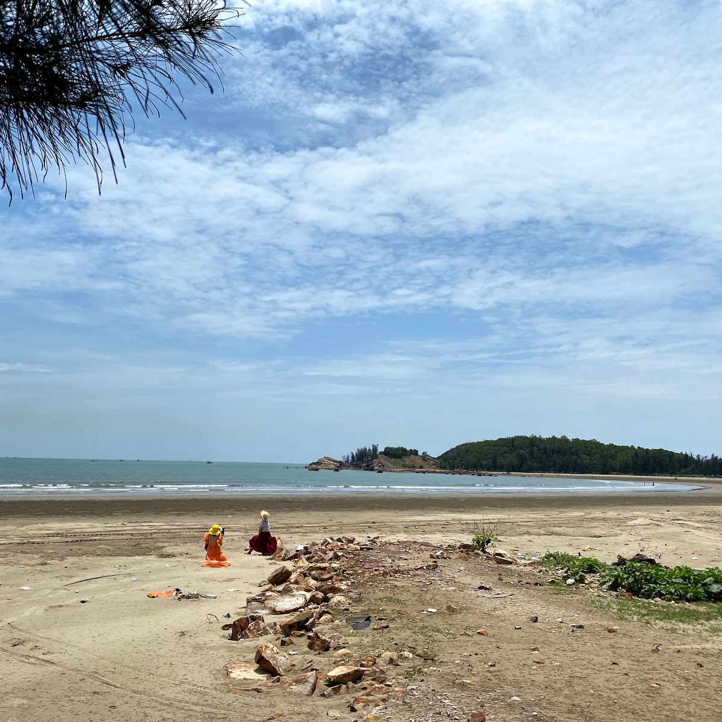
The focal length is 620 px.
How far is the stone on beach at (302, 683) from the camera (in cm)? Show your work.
Edge pixels: (291, 684), (317, 683)
Physical span ≈ 19.4 cm
Span in the image = √((317 − 291)² + (684 − 683)²) = 26 px
Depth = focal length × physical span / span in the image = 620 × 19.4 / 26 = 462.6 cm
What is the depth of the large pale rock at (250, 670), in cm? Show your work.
Edge pixels: (226, 674), (270, 675)
Physical span ≈ 36.9 cm
Span in the image = √((270 − 226)² + (675 − 674)²) = 44 px
Depth = focal length × physical span / span in the image = 620 × 36.9 / 44 = 520.0 cm
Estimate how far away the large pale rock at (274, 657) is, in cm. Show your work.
Edge pixels: (257, 647), (290, 670)
Physical span ≈ 33.2 cm
Span in the image = √((290 − 257)² + (670 − 647)²) = 40 px
Depth = focal length × physical span / span in the image = 620 × 33.2 / 40 = 514.6 cm
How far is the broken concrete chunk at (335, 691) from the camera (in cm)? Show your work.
Edge pixels: (319, 695), (346, 686)
Physical span ≈ 20.4 cm
Span in the image = √((346 − 319)² + (695 − 686)²) = 28 px
Depth = focal length × physical span / span in the image = 620 × 20.4 / 28 = 451.7 cm
